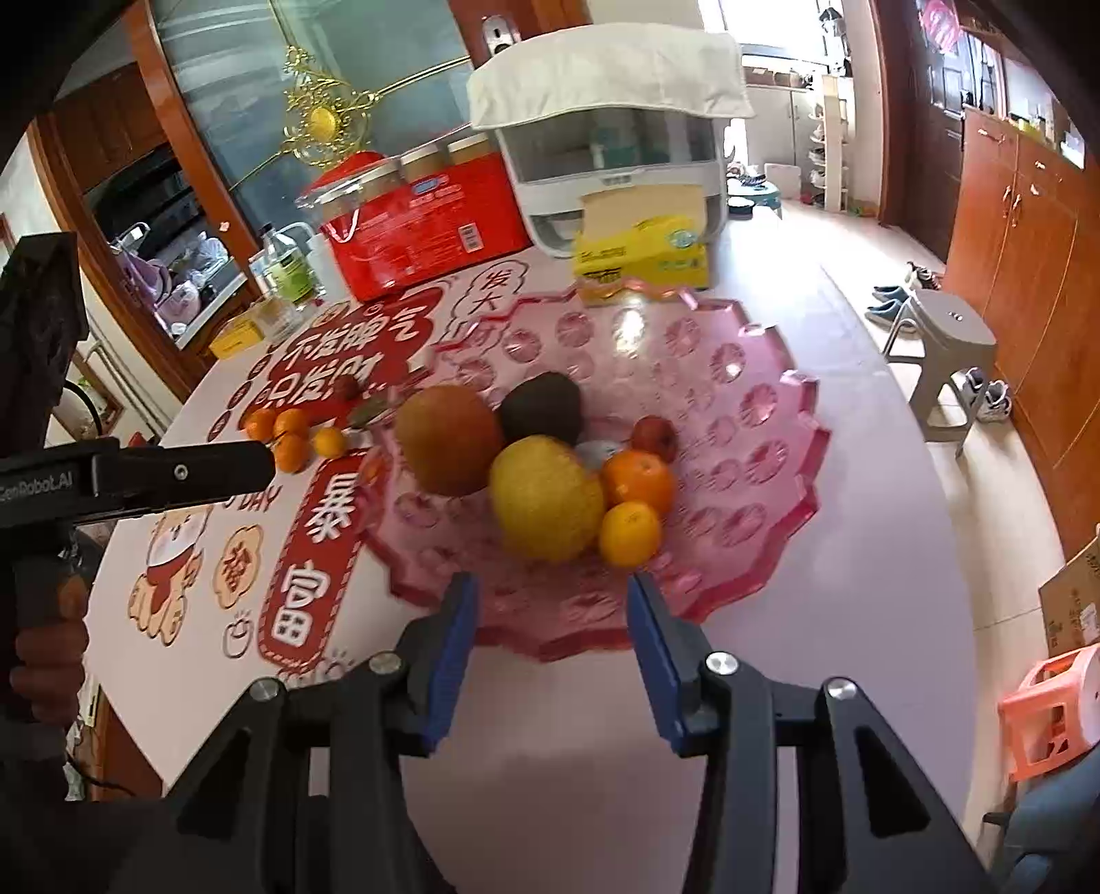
gripper aperture needed for the small orange near 630,533? -> 1.2 in
The small orange near 630,533 and the small red fruit near 654,437: which of them is farther from the lens? -> the small red fruit
Could you work out the distance between the larger orange near 640,482 and the small red fruit near 654,437? -> 1.6 in
From the camera, how far is the larger orange near 640,482? -> 8.8 in
